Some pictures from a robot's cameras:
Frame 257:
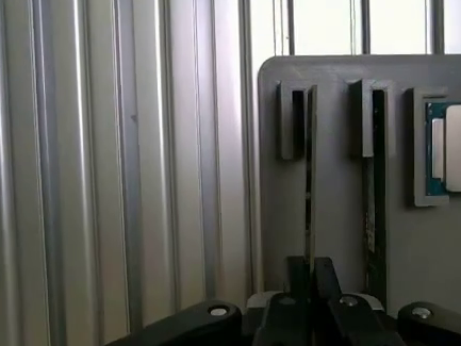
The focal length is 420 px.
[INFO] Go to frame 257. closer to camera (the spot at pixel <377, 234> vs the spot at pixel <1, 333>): the spot at pixel <377, 234>
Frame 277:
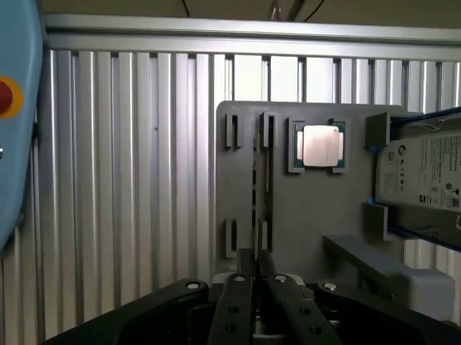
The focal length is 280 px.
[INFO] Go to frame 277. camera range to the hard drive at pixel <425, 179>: 235 mm
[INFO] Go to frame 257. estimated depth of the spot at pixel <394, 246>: 206 mm
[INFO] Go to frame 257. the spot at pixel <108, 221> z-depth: 221 mm
